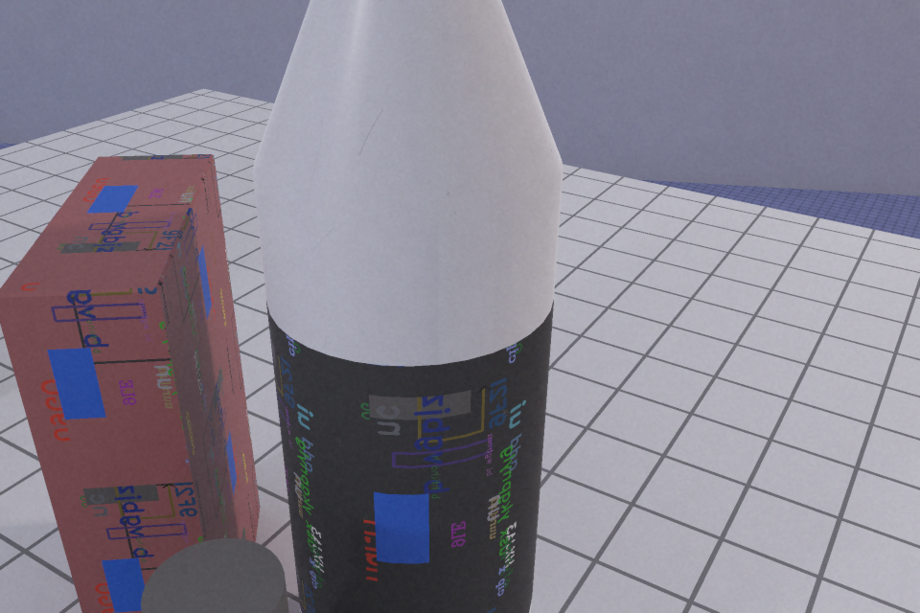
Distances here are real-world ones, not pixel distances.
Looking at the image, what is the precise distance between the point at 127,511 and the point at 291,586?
110 mm

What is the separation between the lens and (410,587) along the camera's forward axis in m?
0.235

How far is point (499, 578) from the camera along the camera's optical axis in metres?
0.247

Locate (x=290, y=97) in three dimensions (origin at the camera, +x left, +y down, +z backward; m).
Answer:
(0.037, -0.046, -0.193)

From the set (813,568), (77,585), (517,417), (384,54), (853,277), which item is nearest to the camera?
(384,54)

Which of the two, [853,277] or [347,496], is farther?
[853,277]

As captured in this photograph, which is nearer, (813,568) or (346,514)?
(346,514)

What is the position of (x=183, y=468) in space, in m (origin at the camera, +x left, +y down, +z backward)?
(0.076, 0.044, -0.239)

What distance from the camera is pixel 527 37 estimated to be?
9.952ft

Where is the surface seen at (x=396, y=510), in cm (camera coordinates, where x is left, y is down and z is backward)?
(1.6, 5.2, -22.2)

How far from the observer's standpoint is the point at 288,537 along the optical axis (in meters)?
0.361

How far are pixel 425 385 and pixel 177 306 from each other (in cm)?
7.5

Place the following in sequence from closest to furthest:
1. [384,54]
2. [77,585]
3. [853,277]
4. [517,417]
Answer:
[384,54] < [517,417] < [77,585] < [853,277]

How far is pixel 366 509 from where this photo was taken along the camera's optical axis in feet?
0.733

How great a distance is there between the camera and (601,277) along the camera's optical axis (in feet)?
1.870

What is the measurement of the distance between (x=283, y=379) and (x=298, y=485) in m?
0.033

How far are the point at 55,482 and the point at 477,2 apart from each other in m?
0.168

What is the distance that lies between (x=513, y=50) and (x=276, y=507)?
0.816 ft

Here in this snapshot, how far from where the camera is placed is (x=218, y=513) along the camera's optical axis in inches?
10.91

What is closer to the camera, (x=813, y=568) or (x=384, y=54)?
(x=384, y=54)

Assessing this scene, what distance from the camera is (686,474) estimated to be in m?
0.398

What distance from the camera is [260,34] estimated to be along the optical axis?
3.150m

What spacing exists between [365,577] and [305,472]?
0.033 meters
